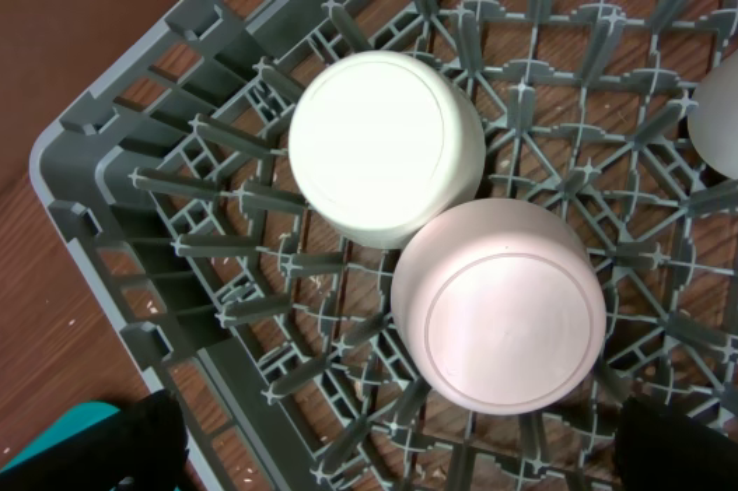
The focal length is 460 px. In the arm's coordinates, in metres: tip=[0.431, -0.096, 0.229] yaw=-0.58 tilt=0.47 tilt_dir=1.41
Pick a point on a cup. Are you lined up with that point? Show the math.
Cup: at (497, 305)
Going straight down, the gripper lands at: (453, 322)
Error right in the image ≈ 0.021 m
Error up in the image ≈ 0.009 m
Image right, in the arm's axes = (cos(yaw), sin(yaw)) = (cos(-0.58), sin(-0.58)) = (0.836, -0.548)
Image up, in the arm's axes = (-sin(yaw), cos(yaw)) = (0.548, 0.836)
Move = error right × image right + error up × image up = 0.021 × (0.836, -0.548) + 0.009 × (0.548, 0.836) = (0.022, -0.004) m
Target = tip + move = (0.431, -0.096) + (0.022, -0.004) = (0.453, -0.100) m
Length of the move = √(0.022² + (-0.004)²) = 0.022 m
Lined up (within 0.02 m)? 0.022 ≥ 0.02, so no
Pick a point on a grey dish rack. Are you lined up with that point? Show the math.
Grey dish rack: at (165, 183)
Going straight down, the gripper lands at: (453, 322)
Error right in the image ≈ -0.190 m
Error up in the image ≈ 0.077 m
Image right, in the arm's axes = (cos(yaw), sin(yaw)) = (cos(-0.58), sin(-0.58)) = (0.836, -0.548)
Image up, in the arm's axes = (-sin(yaw), cos(yaw)) = (0.548, 0.836)
Move = error right × image right + error up × image up = -0.190 × (0.836, -0.548) + 0.077 × (0.548, 0.836) = (-0.117, 0.168) m
Target = tip + move = (0.431, -0.096) + (-0.117, 0.168) = (0.314, 0.072) m
Length of the move = √((-0.117)² + 0.168²) = 0.205 m
Lined up (within 0.02 m)? 0.205 ≥ 0.02, so no
